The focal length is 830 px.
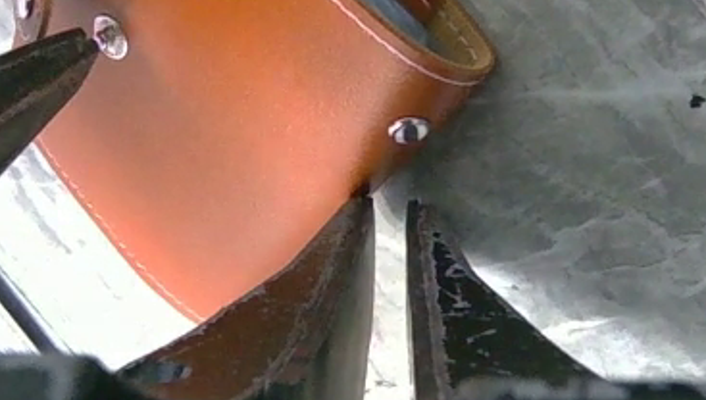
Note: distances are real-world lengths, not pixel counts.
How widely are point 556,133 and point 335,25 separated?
3.7 cm

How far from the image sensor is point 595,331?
5.44 inches

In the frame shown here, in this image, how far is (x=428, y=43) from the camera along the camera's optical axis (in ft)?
0.410

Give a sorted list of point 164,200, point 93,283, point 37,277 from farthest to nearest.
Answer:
point 37,277
point 93,283
point 164,200

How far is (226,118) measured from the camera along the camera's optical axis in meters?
0.147

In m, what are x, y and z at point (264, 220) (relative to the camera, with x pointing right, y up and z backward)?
(-0.016, -0.003, -0.156)

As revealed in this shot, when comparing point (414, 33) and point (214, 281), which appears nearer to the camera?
point (414, 33)

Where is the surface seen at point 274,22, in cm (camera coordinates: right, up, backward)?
(-1.2, 2.8, -12.8)

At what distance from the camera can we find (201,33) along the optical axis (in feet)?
0.460

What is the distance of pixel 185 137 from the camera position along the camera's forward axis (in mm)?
158

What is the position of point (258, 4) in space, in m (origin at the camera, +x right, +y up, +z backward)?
(-0.014, 0.030, -0.129)

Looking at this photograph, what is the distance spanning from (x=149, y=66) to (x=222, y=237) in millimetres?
36

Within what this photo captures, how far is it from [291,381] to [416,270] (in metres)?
0.038

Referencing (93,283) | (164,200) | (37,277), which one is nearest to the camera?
(164,200)

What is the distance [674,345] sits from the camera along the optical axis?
0.422 feet

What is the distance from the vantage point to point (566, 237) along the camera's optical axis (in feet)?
0.436

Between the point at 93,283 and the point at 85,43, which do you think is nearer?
the point at 85,43

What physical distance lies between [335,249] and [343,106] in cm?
2.4

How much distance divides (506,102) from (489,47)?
12 millimetres

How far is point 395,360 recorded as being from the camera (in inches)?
7.03

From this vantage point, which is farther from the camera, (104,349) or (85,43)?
(104,349)

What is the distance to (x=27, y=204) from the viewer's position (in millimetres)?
268
